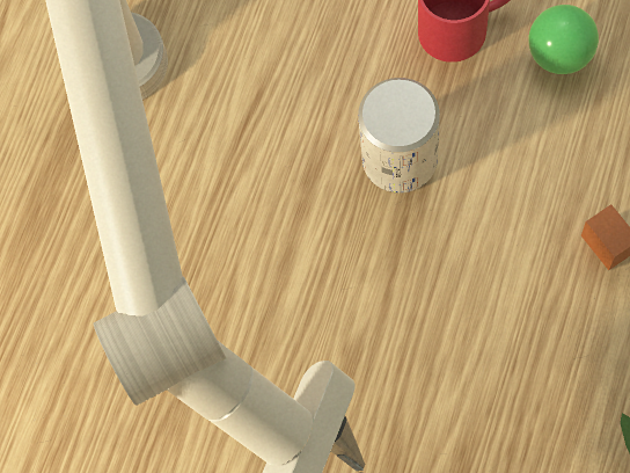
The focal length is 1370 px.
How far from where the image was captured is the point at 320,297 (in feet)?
4.29

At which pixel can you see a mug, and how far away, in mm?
[458, 0], 1396 mm

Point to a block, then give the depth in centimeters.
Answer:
(609, 237), 126.8 centimeters

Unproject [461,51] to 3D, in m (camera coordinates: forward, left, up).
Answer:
(1.361, -0.145, 0.183)

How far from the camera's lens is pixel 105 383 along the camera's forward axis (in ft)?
4.25

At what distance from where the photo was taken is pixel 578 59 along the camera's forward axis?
1.32 meters

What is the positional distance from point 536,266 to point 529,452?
0.18m

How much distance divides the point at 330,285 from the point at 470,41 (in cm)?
27.7

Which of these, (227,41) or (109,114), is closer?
(109,114)

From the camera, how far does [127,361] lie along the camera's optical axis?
38.74 inches

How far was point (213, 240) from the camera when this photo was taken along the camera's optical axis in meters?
1.34

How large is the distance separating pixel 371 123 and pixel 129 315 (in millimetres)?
349

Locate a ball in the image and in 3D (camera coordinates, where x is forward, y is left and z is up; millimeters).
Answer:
(563, 38), at (1311, -236, 188)

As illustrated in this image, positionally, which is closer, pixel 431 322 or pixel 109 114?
pixel 109 114

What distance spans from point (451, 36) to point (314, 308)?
0.965 ft

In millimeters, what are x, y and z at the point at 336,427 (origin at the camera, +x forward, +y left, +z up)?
(1096, -17, -153)

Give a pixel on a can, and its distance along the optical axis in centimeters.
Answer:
[398, 135], 124.0 centimeters

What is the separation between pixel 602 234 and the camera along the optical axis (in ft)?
4.16

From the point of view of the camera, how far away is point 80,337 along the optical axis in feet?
4.30

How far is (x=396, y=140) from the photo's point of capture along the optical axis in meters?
1.24
